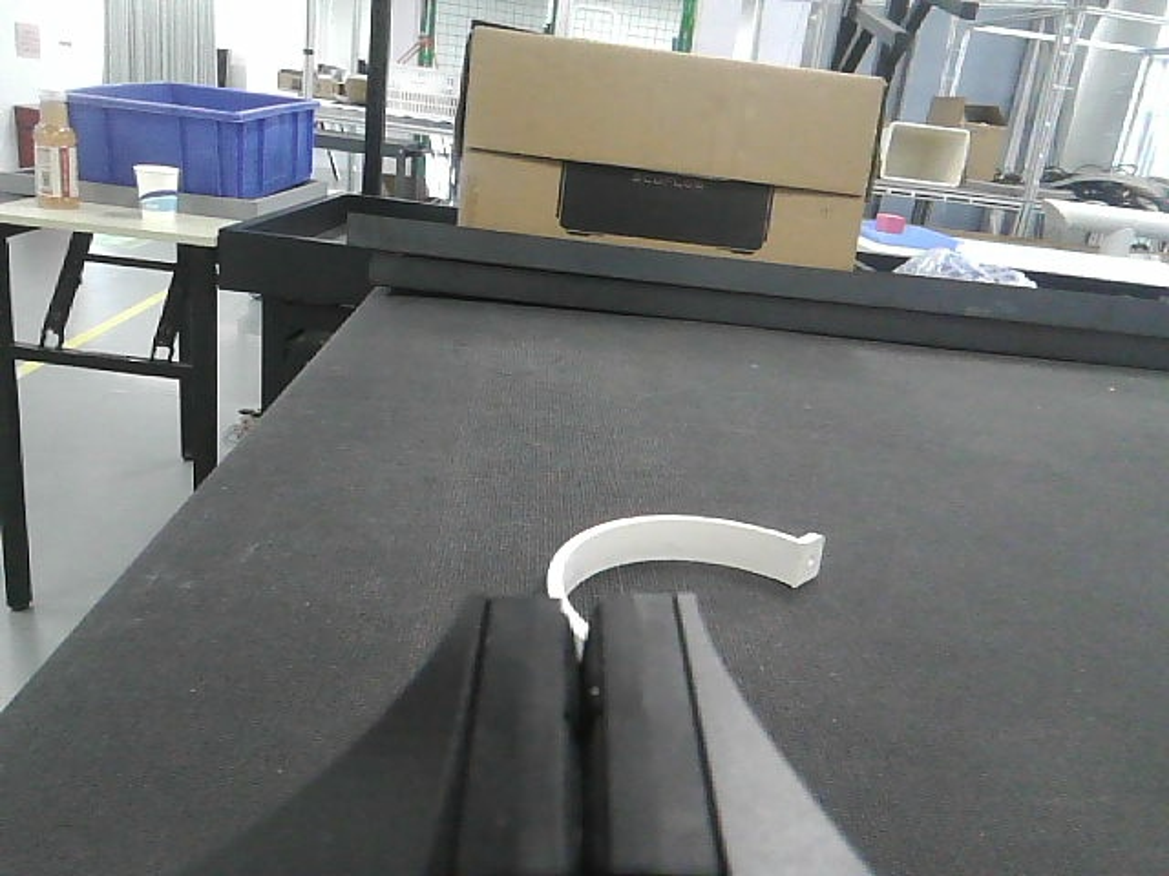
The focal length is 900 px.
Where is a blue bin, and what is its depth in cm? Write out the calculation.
Location: (190, 137)
Opposite edges: (72, 127), (312, 151)
Apparent size = √((312 - 72)² + (151 - 127)²) = 241 px
Physical size ≈ 43.6 cm
Depth = focal length × physical size / apparent size = 900 × 43.6 / 241 = 162.8 cm
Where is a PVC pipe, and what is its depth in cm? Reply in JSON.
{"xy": [684, 537], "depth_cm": 48.3}
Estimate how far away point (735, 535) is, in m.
0.48
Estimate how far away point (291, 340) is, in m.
1.50
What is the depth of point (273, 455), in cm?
56.9
